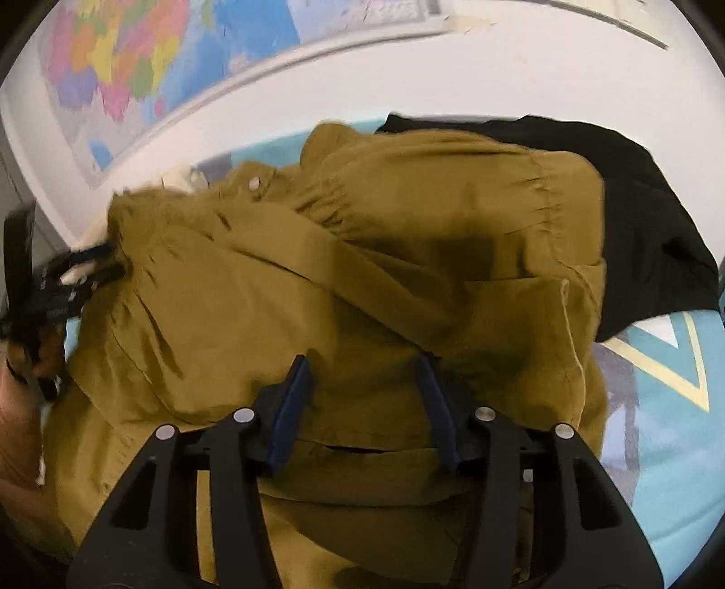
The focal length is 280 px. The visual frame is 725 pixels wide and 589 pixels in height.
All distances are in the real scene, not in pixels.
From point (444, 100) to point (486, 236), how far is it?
0.206 m

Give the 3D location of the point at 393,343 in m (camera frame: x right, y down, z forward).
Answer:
(0.012, 0.022, 0.115)

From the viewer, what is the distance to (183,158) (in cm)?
35.1

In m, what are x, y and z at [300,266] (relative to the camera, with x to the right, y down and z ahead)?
(-0.030, -0.011, 0.126)

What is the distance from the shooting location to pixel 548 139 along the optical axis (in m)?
0.176

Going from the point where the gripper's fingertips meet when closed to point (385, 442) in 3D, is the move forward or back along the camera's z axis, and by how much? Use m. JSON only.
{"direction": "back", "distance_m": 0.029}

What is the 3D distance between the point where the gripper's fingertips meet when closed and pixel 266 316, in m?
0.055

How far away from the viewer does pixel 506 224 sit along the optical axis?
101 mm

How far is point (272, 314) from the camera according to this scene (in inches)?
5.12

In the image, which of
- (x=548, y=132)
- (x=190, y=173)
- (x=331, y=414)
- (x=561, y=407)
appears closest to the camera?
(x=561, y=407)

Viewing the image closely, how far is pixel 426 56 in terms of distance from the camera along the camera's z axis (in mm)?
190

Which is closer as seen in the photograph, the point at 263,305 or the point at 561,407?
the point at 561,407

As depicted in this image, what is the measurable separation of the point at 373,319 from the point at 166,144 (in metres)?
0.472

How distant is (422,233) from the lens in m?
0.114

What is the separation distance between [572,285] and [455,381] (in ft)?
0.191

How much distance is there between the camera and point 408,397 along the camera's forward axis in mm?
108

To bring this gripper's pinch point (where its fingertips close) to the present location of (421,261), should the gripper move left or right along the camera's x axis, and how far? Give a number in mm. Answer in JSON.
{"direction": "right", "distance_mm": 23}

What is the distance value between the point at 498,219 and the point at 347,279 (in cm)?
6.8

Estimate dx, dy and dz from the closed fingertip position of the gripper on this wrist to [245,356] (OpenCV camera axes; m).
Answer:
(-0.063, -0.003, 0.003)

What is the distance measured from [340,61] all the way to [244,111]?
14.3 cm

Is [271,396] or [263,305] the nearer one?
[271,396]

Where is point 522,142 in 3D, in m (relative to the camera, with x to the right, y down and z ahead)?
(0.133, -0.126, 0.184)

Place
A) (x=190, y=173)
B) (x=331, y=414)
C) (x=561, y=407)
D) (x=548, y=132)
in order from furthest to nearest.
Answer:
(x=190, y=173), (x=548, y=132), (x=331, y=414), (x=561, y=407)

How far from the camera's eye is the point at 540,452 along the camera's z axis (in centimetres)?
5.7

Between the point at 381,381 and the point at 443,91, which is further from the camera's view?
the point at 443,91

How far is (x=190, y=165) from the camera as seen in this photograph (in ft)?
1.182

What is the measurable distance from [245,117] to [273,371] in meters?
0.324
